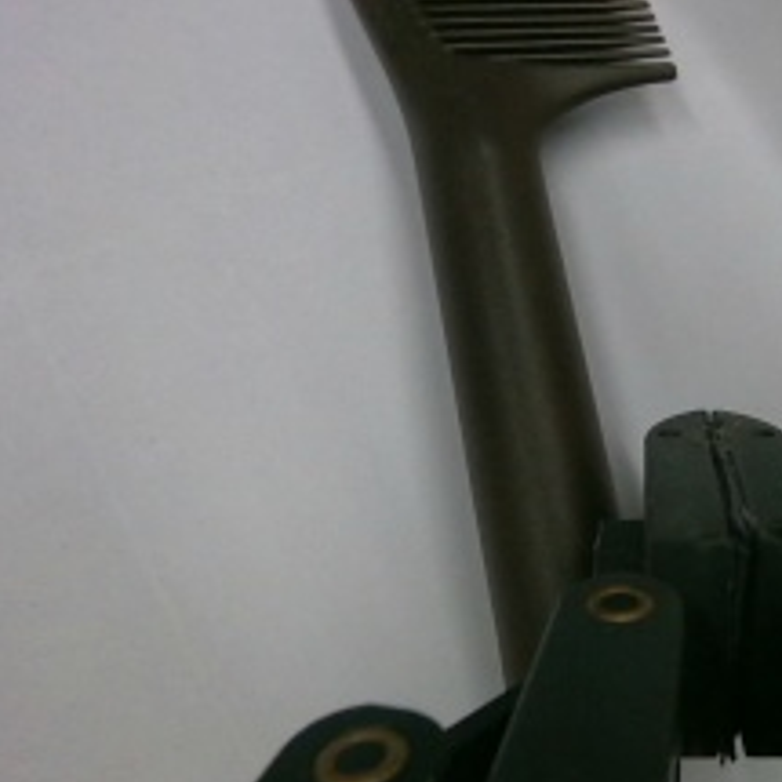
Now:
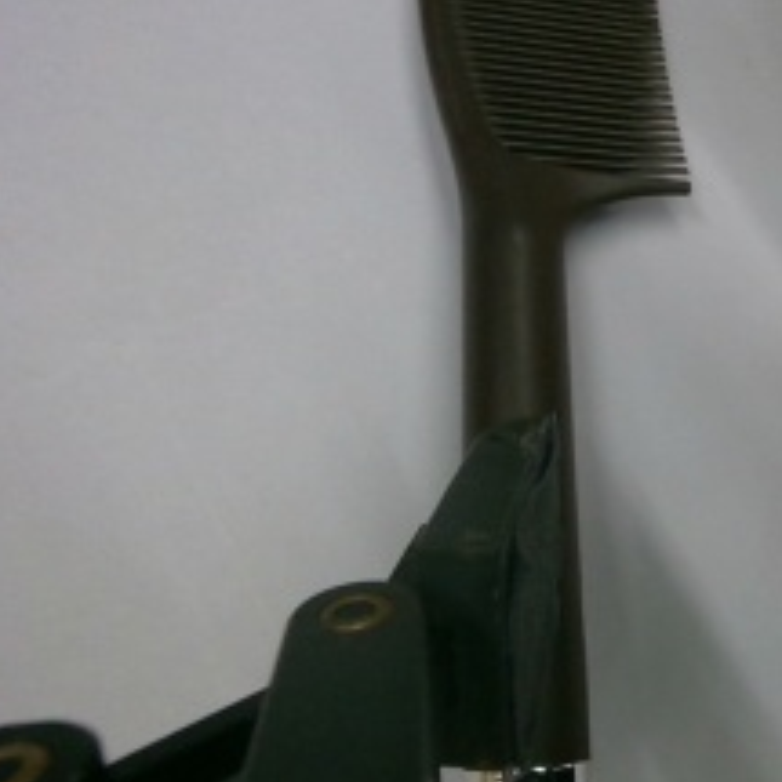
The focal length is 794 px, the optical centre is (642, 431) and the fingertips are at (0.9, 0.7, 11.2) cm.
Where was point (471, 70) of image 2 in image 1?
out of view
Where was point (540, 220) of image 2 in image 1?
[506, 130]
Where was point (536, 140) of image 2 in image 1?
[485, 38]
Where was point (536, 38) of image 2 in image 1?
out of view
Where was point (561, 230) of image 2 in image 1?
[534, 140]
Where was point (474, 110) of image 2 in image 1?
[405, 14]
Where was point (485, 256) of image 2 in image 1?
[448, 179]
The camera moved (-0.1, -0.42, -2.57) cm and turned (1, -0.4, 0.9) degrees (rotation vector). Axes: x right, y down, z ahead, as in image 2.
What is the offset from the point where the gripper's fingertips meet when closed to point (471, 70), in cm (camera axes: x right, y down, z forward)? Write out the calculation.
Match in image 1: out of view, so can't triangulate
Depth by eye ≈ 15.5 cm
Right of the camera = (x - centre x) * depth / focal length = (471 - 642) * 15.5 / 794 = -3.3 cm
Down from the camera = (y - centre y) * depth / focal length = (70 - 431) * 15.5 / 794 = -7.0 cm
Offset = (right, down, depth) - fingertips = (-3.3, -7.0, 15.5) - (0.9, 0.7, 11.2) = (-4.2, -7.7, 4.3) cm
Between the fingers? no
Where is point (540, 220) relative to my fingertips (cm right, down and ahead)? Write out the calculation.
Match in image 1: (506, 130)
Lens distortion: small
With the camera's turn undone = (506, 130) rotated by (-1, 0.4, -0.9) degrees = (508, 148)
Disparity in y = 148 - 220 = -72 px
Pixels from centre = 148 - 431 = -283 px
Depth = (focal length * move down - pixels from centre * move ahead) / disparity = (794 * (-0.42) - (-283) * (-2.57)) / (-72) = (-333.48 - 727.31) / (-72) = -1060.79 / (-72) = 14.7 cm
Right of the camera = (x - centre x) * depth / focal length = (540 - 642) * 14.7 / 794 = -1.9 cm
Down from the camera = (y - centre y) * depth / focal length = (220 - 431) * 14.7 / 794 = -3.9 cm
Offset = (right, down, depth) - fingertips = (-1.9, -3.9, 14.7) - (0.9, 0.7, 11.2) = (-2.8, -4.6, 3.5) cm
Between the fingers? no
